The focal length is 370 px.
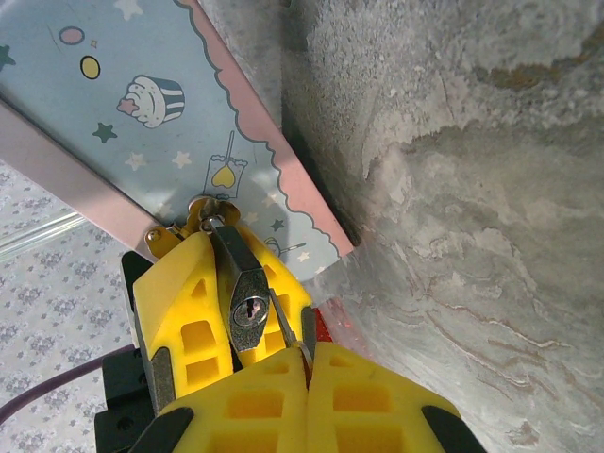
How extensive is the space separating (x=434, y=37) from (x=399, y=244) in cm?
8.4

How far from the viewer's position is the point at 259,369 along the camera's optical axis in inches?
3.09

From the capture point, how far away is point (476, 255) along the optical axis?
0.10 m

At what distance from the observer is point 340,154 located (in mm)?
165

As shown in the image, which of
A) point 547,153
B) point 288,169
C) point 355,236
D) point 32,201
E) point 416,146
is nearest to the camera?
point 547,153

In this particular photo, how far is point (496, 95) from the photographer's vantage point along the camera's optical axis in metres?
0.07

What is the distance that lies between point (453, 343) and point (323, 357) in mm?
75

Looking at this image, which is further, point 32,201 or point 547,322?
point 32,201

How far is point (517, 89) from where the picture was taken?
0.204 feet

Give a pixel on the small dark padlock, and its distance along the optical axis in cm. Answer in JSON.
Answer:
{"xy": [248, 287], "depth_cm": 11.1}

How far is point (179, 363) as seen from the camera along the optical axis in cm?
11.1

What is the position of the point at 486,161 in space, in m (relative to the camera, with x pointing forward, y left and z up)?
(0.077, -0.039, 0.014)

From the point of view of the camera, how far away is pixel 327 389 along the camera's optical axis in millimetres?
69

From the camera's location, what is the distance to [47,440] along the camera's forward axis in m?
0.72

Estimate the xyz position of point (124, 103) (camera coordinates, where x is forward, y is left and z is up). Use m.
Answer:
(0.123, 0.060, 0.041)

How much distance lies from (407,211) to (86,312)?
862 mm

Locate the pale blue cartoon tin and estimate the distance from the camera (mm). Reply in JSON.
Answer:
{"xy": [131, 104], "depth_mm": 124}

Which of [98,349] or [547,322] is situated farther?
[98,349]

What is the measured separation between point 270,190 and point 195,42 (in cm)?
6.5

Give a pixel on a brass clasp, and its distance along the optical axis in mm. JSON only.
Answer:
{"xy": [203, 216], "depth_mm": 153}
